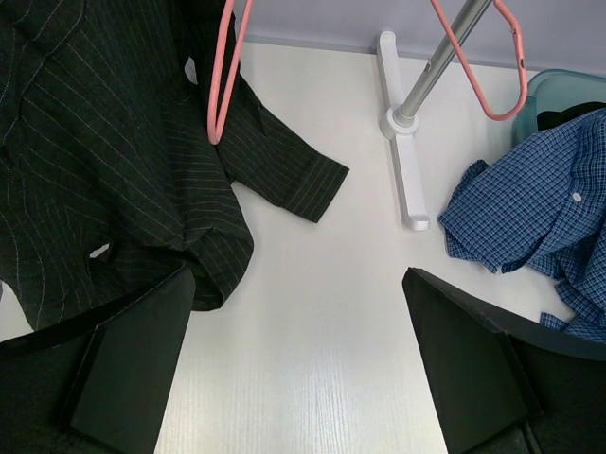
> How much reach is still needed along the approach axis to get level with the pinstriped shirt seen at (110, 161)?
About 12.1 cm
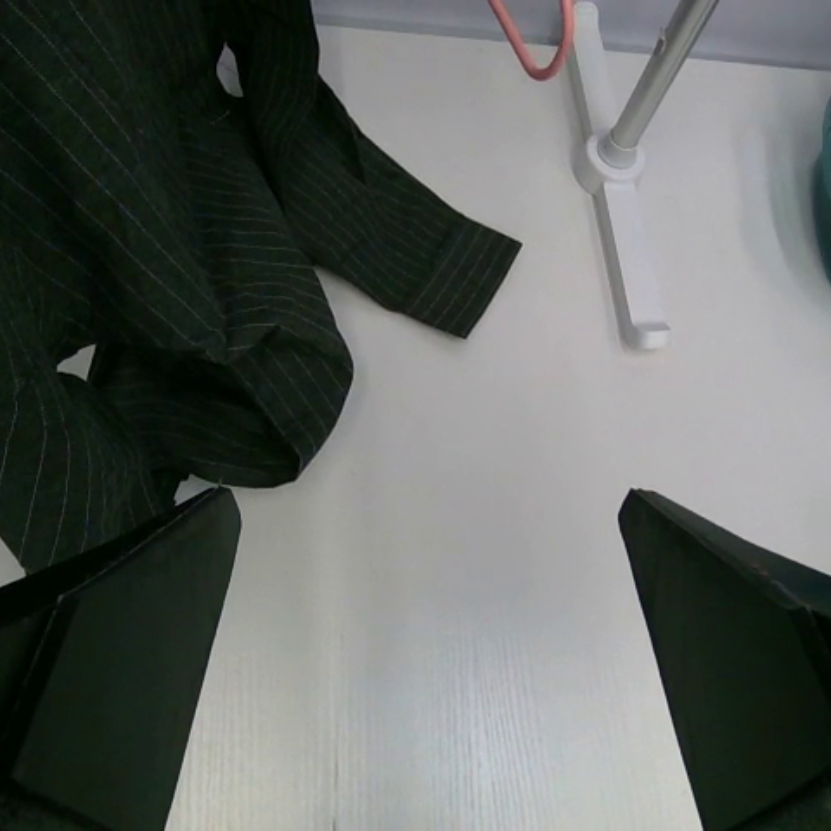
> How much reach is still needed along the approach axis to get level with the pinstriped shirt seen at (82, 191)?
About 15.6 cm
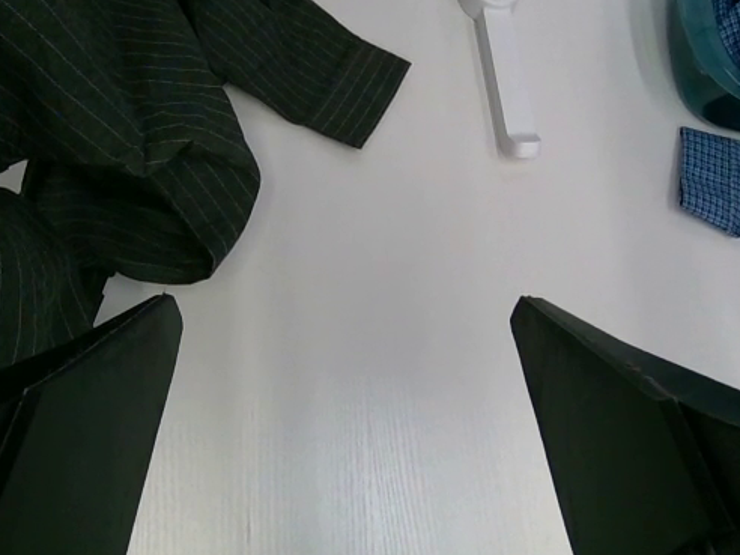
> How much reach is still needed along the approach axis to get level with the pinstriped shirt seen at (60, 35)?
About 15.9 cm
